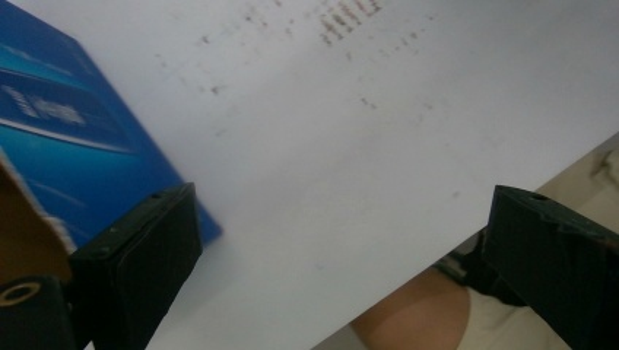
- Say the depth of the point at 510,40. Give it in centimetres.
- 29.4 centimetres.
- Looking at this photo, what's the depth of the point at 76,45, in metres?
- 0.308 metres.
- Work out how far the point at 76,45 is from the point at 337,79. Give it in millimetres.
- 258 millimetres.
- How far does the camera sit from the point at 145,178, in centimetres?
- 25.4 centimetres.
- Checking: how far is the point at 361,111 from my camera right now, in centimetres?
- 30.3 centimetres.
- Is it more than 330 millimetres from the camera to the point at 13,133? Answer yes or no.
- No.
